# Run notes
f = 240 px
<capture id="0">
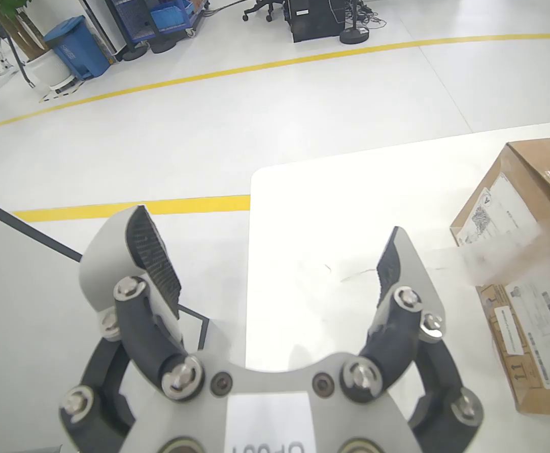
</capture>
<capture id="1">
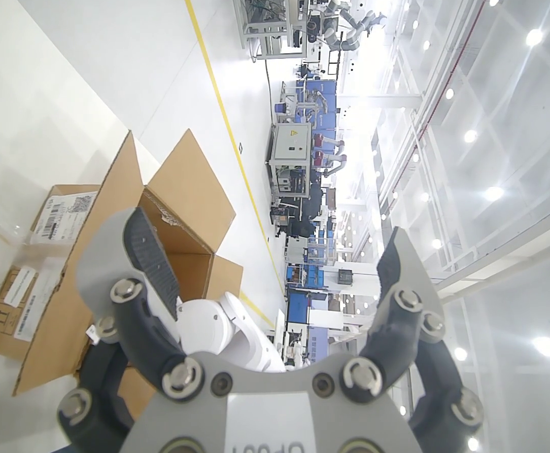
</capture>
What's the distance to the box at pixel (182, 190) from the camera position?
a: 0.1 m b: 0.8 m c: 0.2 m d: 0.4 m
d
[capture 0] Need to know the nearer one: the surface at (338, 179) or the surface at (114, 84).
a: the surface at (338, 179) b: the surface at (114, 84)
a
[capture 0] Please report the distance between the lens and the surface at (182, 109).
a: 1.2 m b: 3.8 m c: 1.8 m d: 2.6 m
c
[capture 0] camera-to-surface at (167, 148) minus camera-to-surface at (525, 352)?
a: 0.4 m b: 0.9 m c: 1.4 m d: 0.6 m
c
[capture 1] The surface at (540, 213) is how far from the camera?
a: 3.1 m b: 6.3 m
a
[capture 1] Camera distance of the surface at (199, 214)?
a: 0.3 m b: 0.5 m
b
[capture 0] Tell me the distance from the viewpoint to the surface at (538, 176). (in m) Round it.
0.2 m
